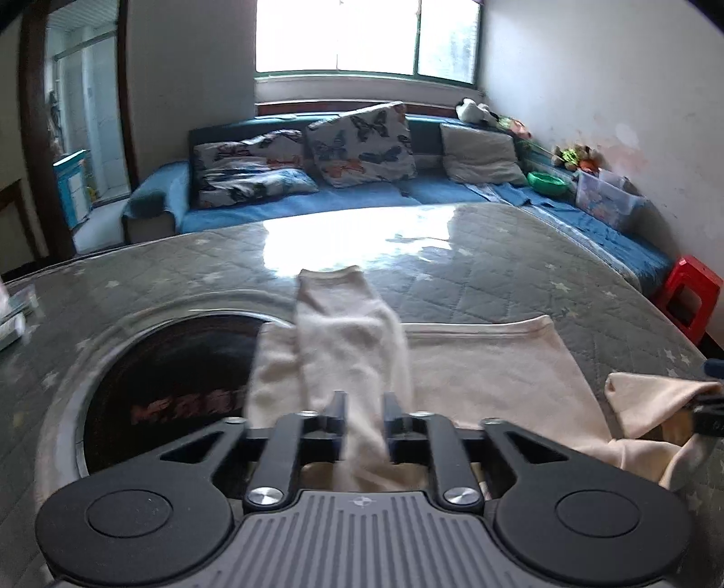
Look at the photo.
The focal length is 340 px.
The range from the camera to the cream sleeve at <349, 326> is 0.29 m.
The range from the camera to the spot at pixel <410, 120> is 1.79 m.
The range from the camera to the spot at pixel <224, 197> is 1.37 m.
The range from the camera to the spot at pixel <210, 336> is 0.28 m.
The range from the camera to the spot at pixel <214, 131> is 1.48 m.
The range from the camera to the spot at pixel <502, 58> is 2.01 m.
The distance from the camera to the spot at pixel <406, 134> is 1.74 m.
